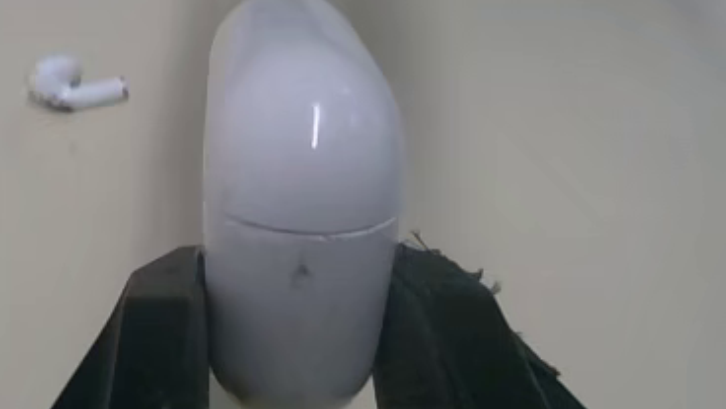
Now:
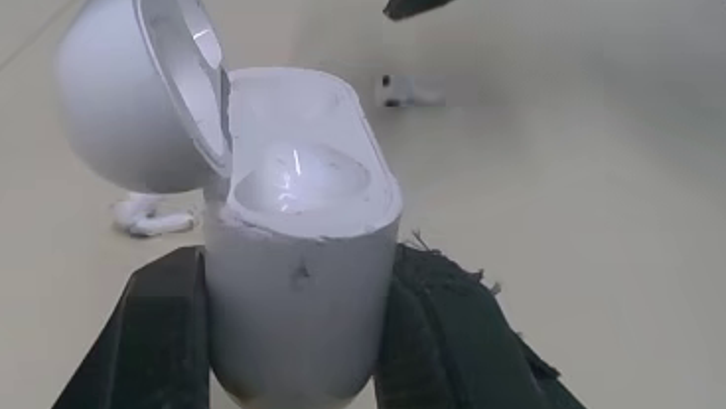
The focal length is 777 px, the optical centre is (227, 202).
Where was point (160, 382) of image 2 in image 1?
on the gripper
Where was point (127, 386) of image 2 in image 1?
on the gripper
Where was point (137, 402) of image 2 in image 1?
on the gripper
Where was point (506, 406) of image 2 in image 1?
on the gripper
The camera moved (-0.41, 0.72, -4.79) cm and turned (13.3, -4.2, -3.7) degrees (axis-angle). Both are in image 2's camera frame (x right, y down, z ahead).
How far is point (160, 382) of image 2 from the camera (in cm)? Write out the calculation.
Same point in image 1: it moves with the camera, so can't triangulate
Depth by eye ≈ 6.9 cm
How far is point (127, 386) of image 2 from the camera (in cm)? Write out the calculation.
Same point in image 1: it moves with the camera, so can't triangulate
Depth by eye ≈ 6.8 cm
